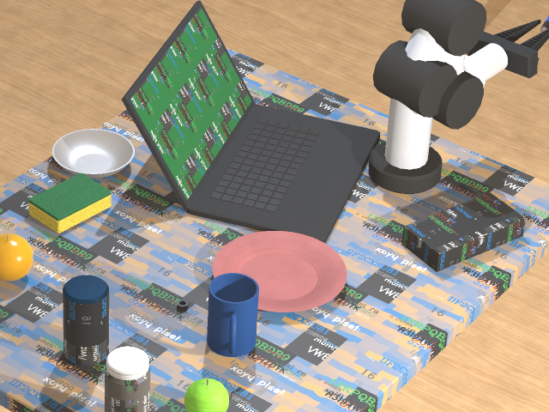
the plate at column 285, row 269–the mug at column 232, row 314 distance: 0.25 meters
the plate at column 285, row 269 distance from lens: 2.85 meters
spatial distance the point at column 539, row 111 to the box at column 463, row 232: 1.81 meters
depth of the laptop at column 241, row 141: 3.13 meters
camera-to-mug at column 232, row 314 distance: 2.61 meters
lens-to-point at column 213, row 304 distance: 2.63 meters
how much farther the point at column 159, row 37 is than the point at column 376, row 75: 1.88 meters
